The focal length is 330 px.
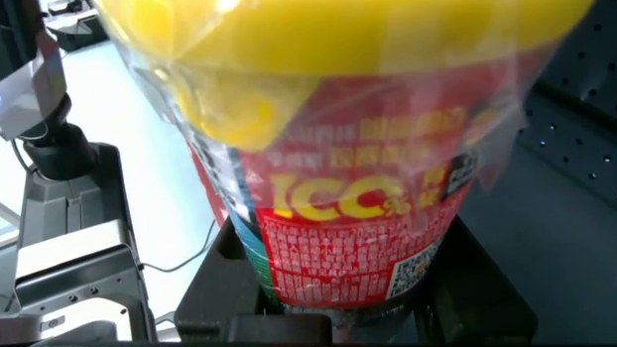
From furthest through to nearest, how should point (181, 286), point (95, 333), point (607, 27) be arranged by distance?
point (181, 286), point (95, 333), point (607, 27)

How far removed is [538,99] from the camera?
33.4cm

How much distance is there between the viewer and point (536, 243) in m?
0.309

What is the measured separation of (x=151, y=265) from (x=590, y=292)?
1.274m

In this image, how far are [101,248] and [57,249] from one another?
0.062m

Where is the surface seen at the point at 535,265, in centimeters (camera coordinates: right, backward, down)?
(21.2, -30.2, 8.6)

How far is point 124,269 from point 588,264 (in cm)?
56.5

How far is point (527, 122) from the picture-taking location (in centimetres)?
34.1

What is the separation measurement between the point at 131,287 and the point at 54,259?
4.56 inches

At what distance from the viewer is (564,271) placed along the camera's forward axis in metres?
0.294

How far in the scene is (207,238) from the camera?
1.252m

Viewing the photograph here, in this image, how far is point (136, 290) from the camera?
46.6 cm

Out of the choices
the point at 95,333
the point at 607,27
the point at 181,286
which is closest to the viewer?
the point at 607,27

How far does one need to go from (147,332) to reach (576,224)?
0.513 m

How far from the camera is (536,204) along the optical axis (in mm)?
323

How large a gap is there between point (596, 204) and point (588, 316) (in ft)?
0.347

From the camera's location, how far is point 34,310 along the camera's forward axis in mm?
431

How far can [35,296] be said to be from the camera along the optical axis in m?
0.441

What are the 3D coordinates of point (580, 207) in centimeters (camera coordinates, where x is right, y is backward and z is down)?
(26.4, -31.3, 3.3)

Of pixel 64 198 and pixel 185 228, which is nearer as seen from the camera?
pixel 64 198

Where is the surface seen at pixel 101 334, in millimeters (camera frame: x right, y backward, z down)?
(-260, -405, 203)

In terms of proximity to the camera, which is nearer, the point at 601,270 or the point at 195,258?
the point at 601,270

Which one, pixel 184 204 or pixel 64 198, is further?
pixel 184 204
